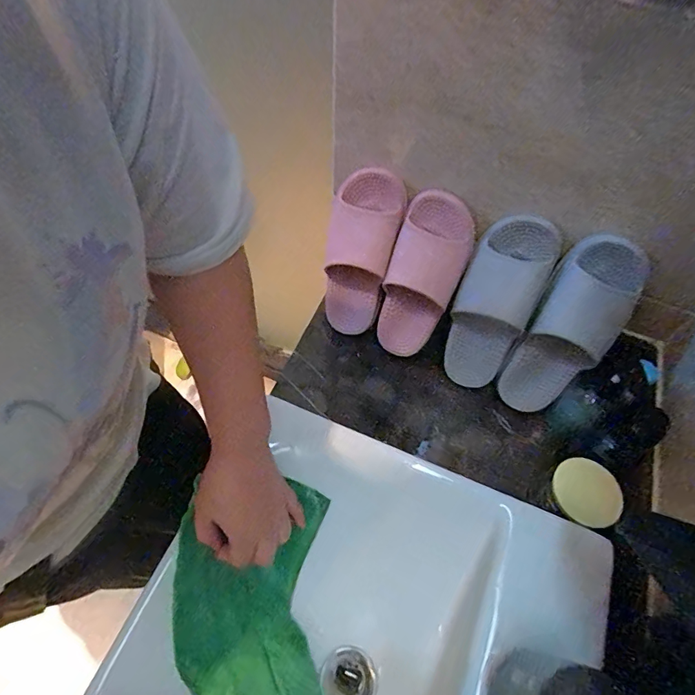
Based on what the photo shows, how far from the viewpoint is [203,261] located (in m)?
0.373

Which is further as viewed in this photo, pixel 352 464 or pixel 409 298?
pixel 409 298

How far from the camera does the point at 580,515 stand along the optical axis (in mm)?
530

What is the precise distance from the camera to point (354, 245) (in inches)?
23.78

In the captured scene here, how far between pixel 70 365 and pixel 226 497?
0.233m

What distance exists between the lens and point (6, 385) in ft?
0.659

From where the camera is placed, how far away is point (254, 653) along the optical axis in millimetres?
450

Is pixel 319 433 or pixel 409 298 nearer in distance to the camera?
pixel 319 433

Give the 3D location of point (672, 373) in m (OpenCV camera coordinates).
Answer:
(0.414, 0.033, 0.544)

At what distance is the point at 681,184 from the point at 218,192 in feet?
1.334

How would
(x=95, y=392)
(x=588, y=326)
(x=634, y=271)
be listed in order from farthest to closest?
(x=588, y=326) > (x=634, y=271) > (x=95, y=392)

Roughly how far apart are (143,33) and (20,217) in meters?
0.108

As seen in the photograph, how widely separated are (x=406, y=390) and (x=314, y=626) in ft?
1.140

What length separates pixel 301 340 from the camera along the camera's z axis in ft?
2.319

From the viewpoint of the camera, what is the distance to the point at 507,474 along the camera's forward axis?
0.631 meters

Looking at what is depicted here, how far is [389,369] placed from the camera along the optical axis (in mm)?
698

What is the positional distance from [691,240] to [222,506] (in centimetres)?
55.2

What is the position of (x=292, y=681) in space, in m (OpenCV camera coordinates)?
(-0.058, 0.354, 0.453)

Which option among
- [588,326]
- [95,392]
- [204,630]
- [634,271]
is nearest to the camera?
[95,392]

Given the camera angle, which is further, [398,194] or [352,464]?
[398,194]

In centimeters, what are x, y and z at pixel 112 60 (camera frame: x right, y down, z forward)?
(-10.9, -13.3, 19.8)

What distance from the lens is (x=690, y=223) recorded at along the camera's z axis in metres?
0.431

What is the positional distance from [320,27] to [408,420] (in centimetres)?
52.2
